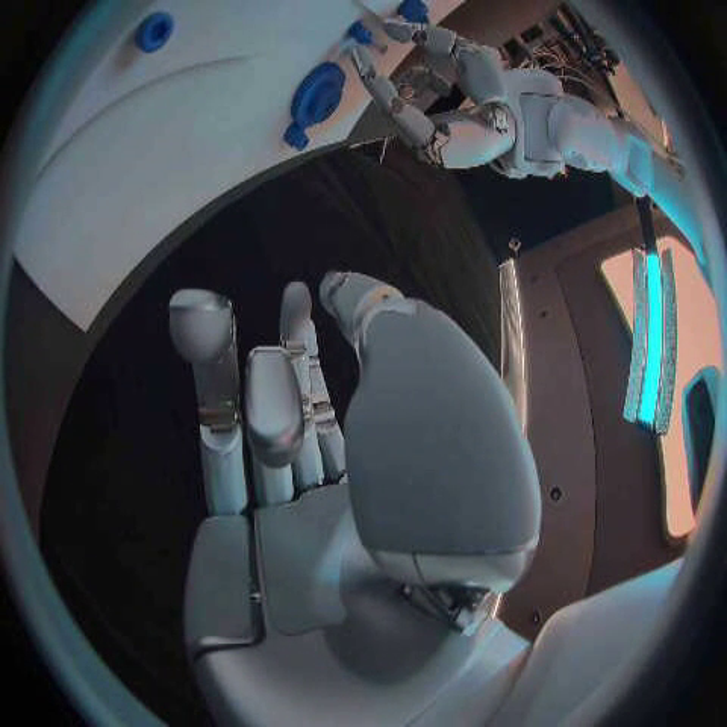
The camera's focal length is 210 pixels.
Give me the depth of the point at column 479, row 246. About 1868 millimeters
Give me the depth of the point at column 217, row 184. About 128 millimeters
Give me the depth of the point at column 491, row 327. About 1874 millimeters
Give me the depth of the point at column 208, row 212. About 145 millimeters
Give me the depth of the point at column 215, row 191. About 133 millimeters
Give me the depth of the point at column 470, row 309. About 1463 millimeters
